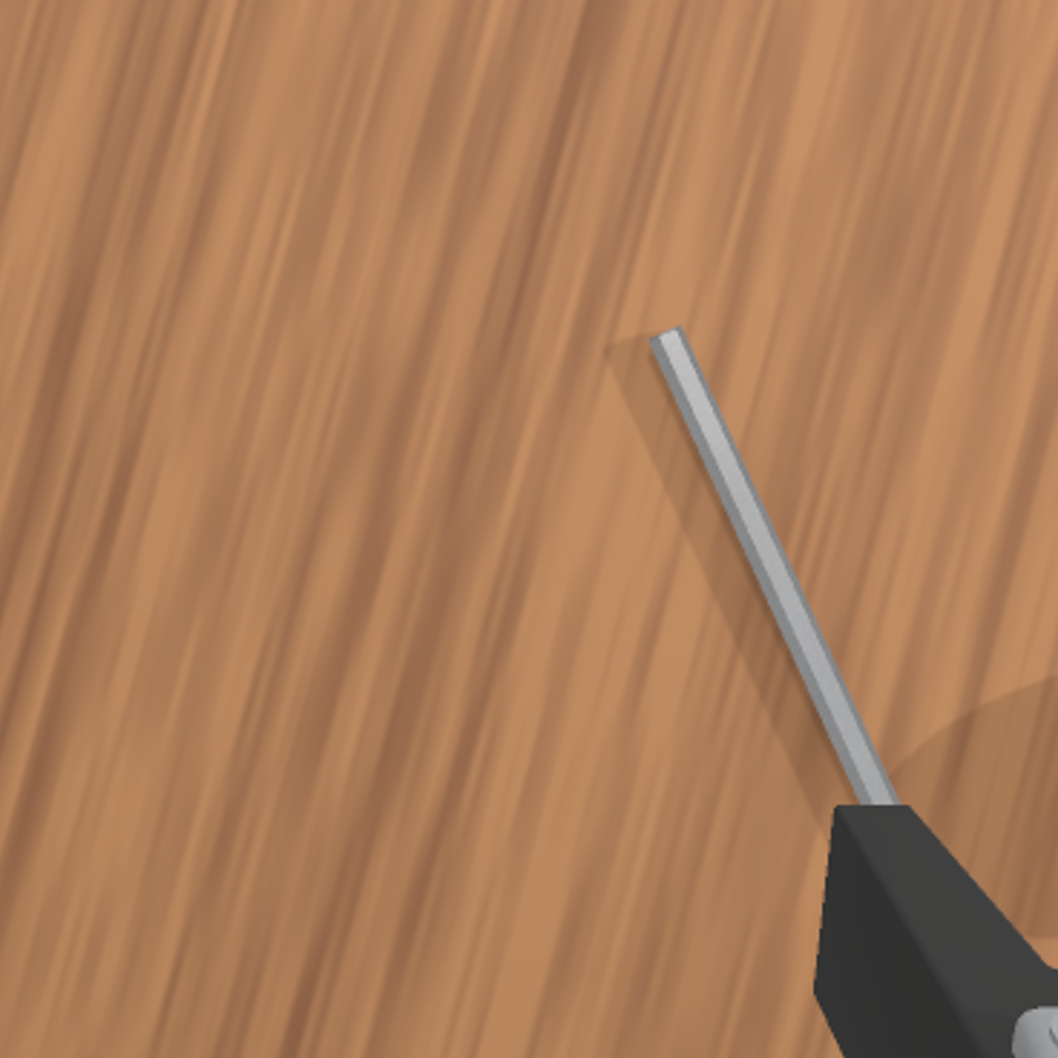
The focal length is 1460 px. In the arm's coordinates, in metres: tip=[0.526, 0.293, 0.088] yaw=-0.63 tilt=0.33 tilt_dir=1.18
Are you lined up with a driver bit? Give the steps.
Driver bit: at (771, 570)
Spot straight below the gripper: (390, 702)
Gap right in the picture ~ 0.055 m
Gap up in the picture ~ 0.020 m
Picture right, in the arm's axes = (cos(yaw), sin(yaw)) = (cos(-0.63), sin(-0.63)) = (0.808, -0.589)
Picture up, in the arm's axes = (-sin(yaw), cos(yaw)) = (0.589, 0.808)
Move = gap right * picture right + gap up * picture up = 0.055 * (0.808, -0.589) + 0.020 * (0.589, 0.808) = (0.056, -0.016) m
Goal = tip + move = (0.526, 0.293) + (0.056, -0.016) = (0.582, 0.277) m
Length of the move = sqrt(0.056**2 + (-0.016)**2) = 0.058 m
Lined up (within 0.02 m)? 0.058 >= 0.02, so no
